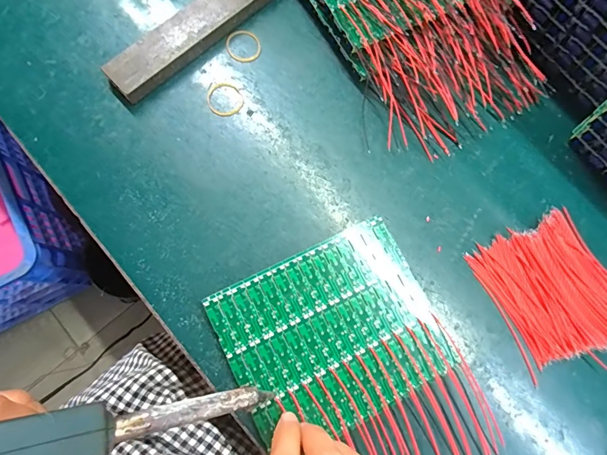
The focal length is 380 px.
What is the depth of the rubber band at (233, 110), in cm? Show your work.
Edges: (206, 99), (243, 99)
True size ~ 3.2 cm
Apparent size = 243 - 206 = 37 px
Distance = focal length * true size / apparent size = 380 * 3.2 / 37 = 32.9 cm
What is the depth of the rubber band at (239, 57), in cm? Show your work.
Edges: (225, 46), (261, 46)
True size ~ 3.2 cm
Apparent size = 261 - 225 = 36 px
Distance = focal length * true size / apparent size = 380 * 3.2 / 36 = 33.8 cm
